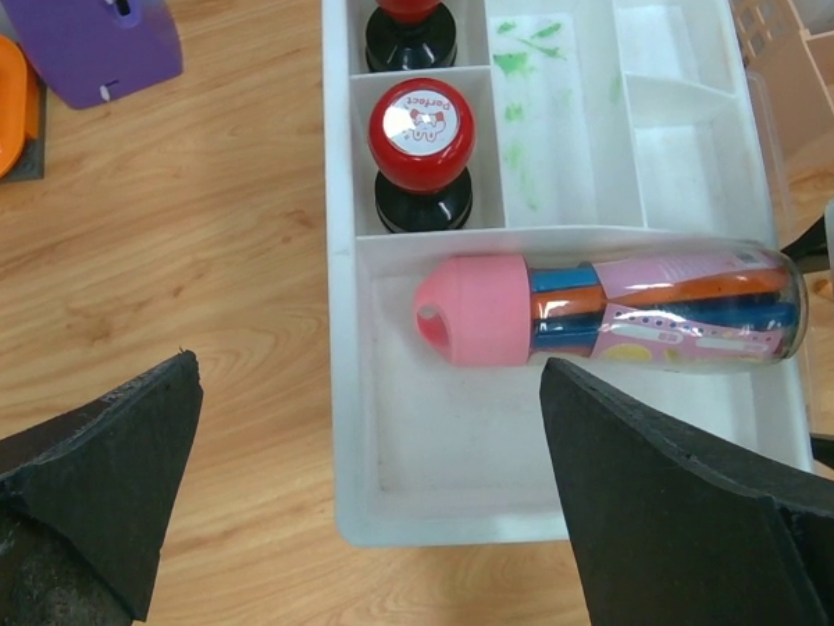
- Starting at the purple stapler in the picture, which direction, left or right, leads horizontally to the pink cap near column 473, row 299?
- Right
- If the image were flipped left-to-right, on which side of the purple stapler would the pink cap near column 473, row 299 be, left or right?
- Left
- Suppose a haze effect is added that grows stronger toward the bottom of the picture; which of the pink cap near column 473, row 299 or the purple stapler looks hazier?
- The pink cap
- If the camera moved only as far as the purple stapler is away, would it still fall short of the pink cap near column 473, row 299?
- No
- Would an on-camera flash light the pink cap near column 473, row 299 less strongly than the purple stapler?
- No
